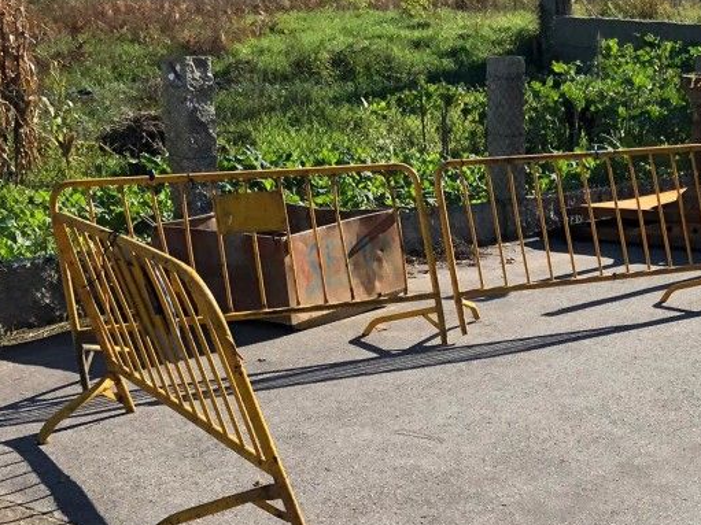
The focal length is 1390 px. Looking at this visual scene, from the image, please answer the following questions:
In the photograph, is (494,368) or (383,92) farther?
(383,92)

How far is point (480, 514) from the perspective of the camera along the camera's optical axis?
538 centimetres

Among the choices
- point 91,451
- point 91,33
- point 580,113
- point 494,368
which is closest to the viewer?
point 91,451

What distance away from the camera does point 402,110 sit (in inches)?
579

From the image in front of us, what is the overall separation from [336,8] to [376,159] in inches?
790

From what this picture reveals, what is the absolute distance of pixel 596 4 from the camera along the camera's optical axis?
25.9 meters

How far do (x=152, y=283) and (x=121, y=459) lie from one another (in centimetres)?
91

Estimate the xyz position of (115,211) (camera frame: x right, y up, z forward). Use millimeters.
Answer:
(-1549, 333, 9588)

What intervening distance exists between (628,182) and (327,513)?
24.6 feet

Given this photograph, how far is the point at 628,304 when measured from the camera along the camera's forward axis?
30.1 feet

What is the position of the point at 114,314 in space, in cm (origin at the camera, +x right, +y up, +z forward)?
(-107, -24, 654)

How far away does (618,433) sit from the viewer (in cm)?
633

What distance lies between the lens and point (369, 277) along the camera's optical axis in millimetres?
8493

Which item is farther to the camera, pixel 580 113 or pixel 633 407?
pixel 580 113

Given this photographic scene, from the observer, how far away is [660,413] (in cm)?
662

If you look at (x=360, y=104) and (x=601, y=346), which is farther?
(x=360, y=104)

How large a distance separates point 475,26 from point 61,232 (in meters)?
21.2

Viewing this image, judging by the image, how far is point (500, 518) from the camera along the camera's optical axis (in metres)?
5.32

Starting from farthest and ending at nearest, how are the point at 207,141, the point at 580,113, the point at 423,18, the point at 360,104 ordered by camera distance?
the point at 423,18 → the point at 360,104 → the point at 580,113 → the point at 207,141

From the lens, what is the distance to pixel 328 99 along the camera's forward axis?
17375mm

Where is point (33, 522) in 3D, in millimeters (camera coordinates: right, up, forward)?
(-1223, -1019, 5569)

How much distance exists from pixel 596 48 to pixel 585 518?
19.0 meters

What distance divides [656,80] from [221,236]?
733 centimetres
